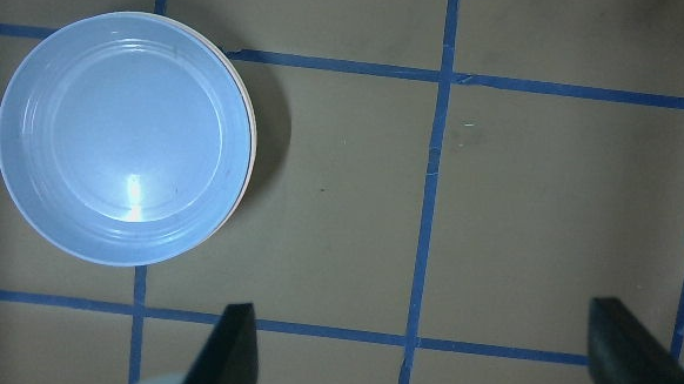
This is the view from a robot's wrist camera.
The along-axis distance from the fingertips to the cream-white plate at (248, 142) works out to 28.9 centimeters.
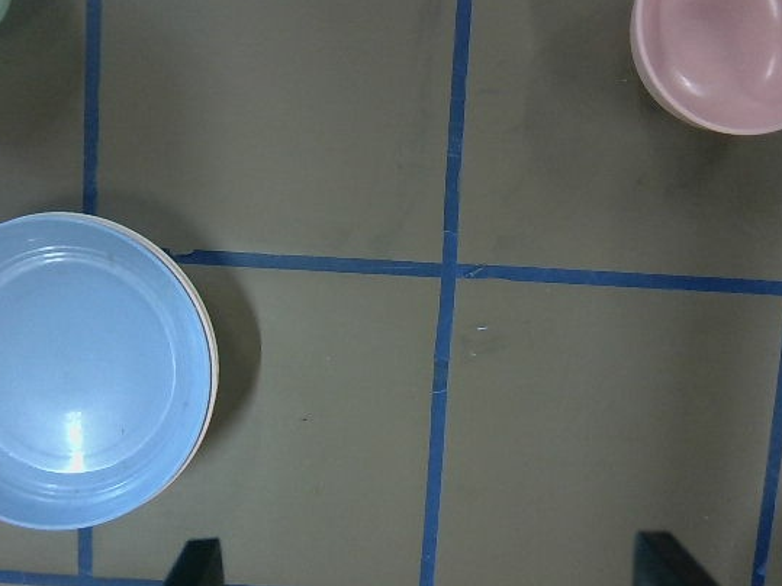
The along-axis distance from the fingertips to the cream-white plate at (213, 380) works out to 28.0 centimeters.
